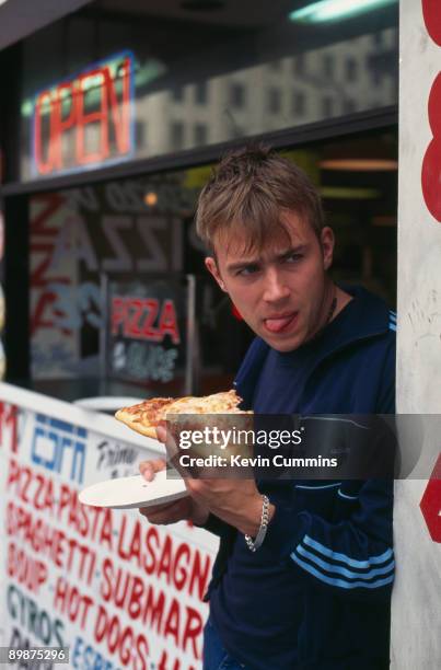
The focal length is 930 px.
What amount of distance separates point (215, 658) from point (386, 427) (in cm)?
76

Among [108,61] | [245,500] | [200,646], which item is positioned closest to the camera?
[245,500]

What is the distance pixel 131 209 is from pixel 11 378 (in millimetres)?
2381

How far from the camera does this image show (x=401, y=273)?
5.95ft

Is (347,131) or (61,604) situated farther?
(61,604)

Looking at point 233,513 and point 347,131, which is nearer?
point 233,513

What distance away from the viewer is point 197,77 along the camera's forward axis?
4.09 meters

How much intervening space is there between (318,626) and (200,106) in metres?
2.72

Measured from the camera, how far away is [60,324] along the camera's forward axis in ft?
23.5

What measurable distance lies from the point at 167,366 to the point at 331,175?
15.8 feet

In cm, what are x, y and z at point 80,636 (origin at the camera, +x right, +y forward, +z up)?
(-60, 395, -128)

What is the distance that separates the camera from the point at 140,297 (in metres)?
4.57

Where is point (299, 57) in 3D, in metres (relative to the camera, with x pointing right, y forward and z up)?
(0.30, 3.58, 1.07)

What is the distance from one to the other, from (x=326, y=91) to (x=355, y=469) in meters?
2.08

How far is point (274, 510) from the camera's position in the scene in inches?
67.2

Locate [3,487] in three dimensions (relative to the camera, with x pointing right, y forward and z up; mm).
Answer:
(-1119, 4793, -789)

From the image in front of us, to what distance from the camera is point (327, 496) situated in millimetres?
1771

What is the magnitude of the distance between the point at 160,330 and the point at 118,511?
0.97 metres

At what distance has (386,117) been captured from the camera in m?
2.43

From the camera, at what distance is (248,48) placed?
12.6 feet

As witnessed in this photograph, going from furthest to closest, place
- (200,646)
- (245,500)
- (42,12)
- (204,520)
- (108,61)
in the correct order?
1. (108,61)
2. (42,12)
3. (200,646)
4. (204,520)
5. (245,500)

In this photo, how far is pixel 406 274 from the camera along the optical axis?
1.79 m
